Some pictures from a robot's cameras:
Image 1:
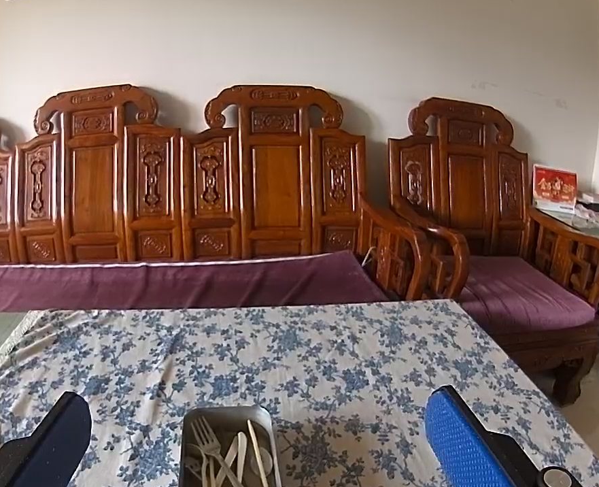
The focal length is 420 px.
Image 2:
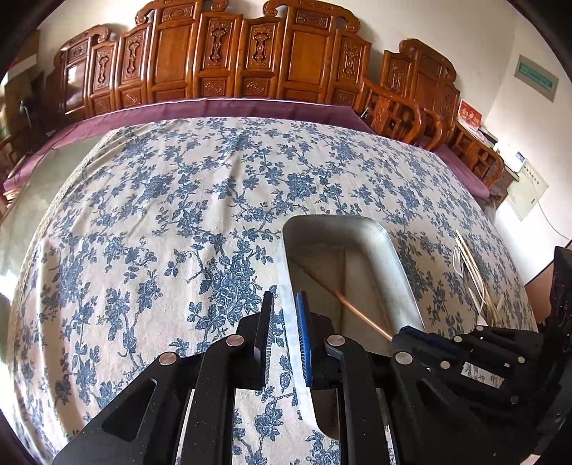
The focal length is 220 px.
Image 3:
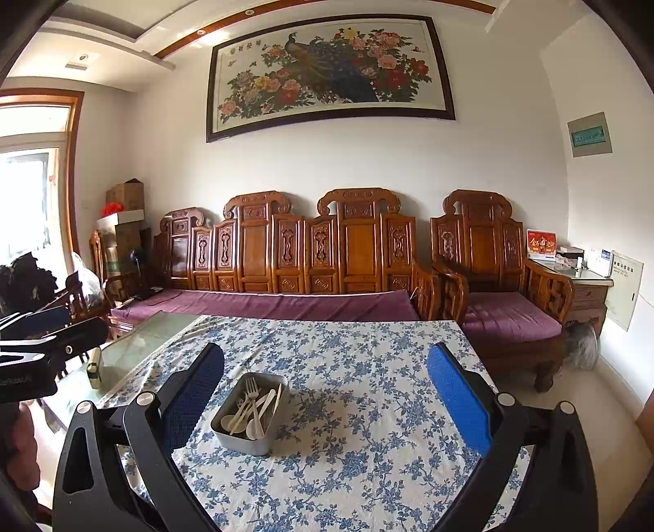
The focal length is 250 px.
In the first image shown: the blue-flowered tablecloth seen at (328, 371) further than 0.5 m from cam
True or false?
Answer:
True.
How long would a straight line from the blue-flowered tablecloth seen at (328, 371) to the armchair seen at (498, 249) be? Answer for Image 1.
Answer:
1.30 m.
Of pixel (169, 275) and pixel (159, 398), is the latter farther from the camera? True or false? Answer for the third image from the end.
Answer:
False.
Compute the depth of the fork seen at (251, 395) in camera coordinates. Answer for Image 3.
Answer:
0.53 m.
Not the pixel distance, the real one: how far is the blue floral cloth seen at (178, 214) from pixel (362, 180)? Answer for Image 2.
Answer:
0.32 m.
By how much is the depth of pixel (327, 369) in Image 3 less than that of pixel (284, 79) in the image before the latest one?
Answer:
0.24 m.
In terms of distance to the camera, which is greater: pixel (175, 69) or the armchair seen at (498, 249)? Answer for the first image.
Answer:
The armchair seen at (498, 249).
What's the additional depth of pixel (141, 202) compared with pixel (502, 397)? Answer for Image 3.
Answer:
1.76 m.
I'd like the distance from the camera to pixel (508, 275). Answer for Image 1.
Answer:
1.46 m.
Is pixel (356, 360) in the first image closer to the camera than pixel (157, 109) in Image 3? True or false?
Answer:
True.
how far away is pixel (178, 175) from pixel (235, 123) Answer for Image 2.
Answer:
0.23 m.
